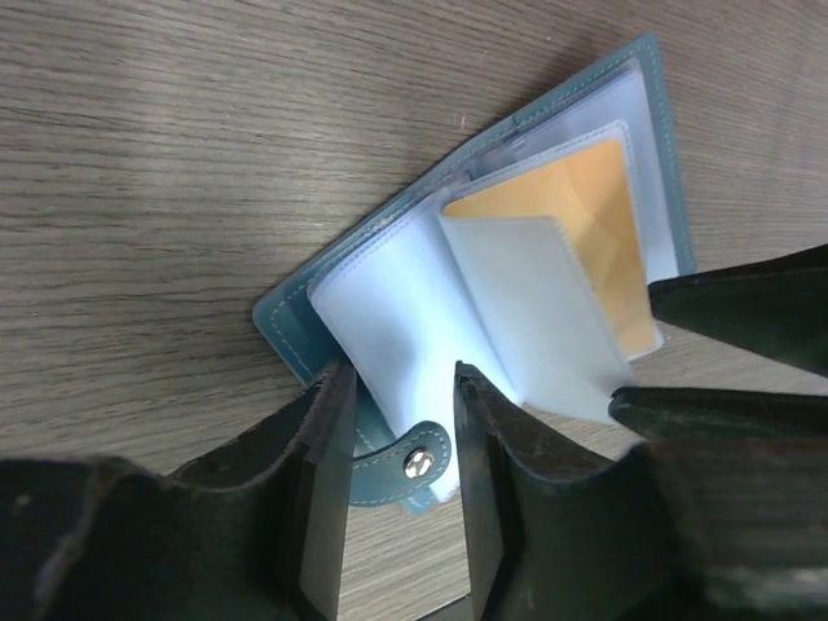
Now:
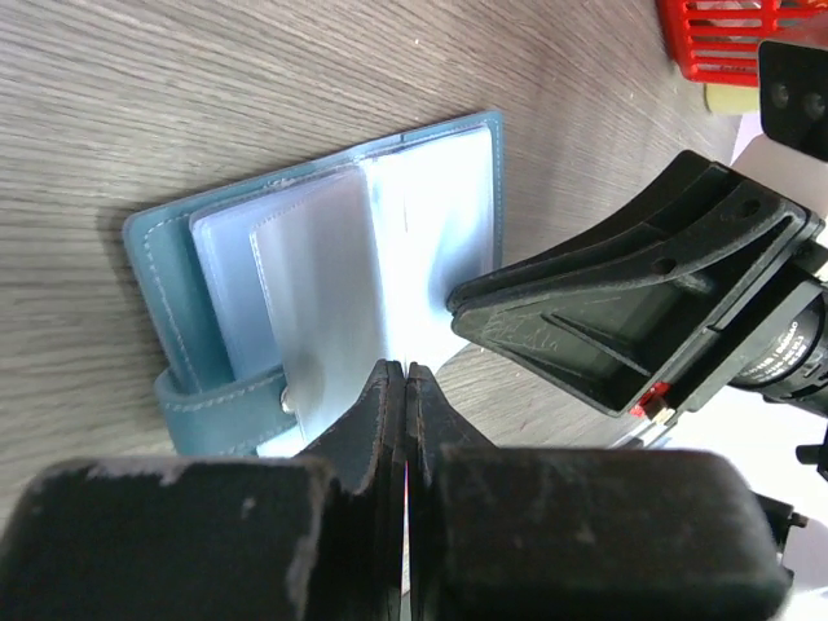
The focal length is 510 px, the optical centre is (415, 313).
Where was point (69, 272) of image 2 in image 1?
[198, 203]
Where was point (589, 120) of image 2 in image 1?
[770, 32]
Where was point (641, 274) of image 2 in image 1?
out of view
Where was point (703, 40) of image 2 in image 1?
out of view
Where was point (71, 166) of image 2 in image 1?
[197, 98]
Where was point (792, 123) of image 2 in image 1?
out of view
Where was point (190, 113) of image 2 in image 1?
[305, 40]
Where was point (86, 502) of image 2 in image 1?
on the gripper
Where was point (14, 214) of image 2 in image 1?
[150, 146]
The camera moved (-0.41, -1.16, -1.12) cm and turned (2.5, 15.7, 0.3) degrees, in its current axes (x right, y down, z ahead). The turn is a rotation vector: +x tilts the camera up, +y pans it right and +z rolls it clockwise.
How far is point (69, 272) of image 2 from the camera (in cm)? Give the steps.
Match in image 1: (198, 203)
Lens distortion: small
Corrected for the turn = (198, 203) rotated by (-2.5, -15.7, -0.3) degrees = (8, 210)
Parallax in y = 210 - 272 = -62 px
Pixels from centre = 210 - 313 = -103 px
Depth = (focal length * move down - pixels from centre * move ahead) / parallax = (510 * (-1.16) - (-103) * (-1.12)) / (-62) = (-591.6 - 115.36) / (-62) = -706.96 / (-62) = 11.4 cm
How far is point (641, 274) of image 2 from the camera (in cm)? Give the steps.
Match in image 1: out of view, so can't triangulate
Depth by eye ~ 18.1 cm
